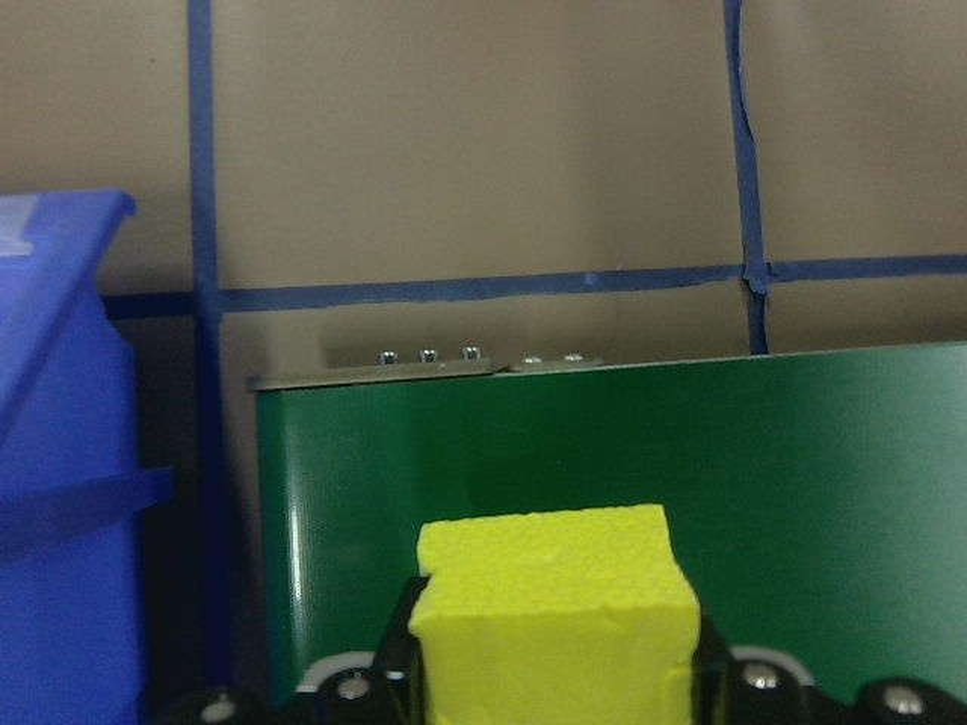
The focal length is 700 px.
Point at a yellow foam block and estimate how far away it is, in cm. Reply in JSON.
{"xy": [555, 618], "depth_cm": 12.8}
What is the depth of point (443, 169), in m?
0.31
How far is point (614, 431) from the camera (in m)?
0.24
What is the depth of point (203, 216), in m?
0.30
